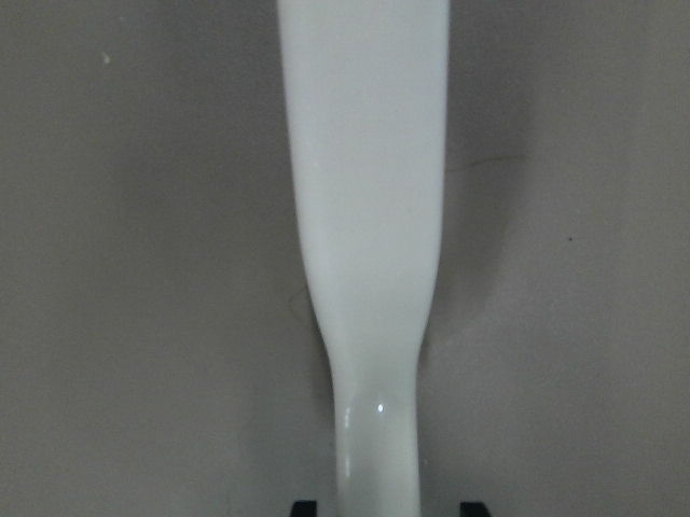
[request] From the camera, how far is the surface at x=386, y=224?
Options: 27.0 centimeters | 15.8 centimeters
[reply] 15.8 centimeters
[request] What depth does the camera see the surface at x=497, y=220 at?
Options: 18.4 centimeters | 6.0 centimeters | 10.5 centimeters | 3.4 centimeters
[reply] 18.4 centimeters
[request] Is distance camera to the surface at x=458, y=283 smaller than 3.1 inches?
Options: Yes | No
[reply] No
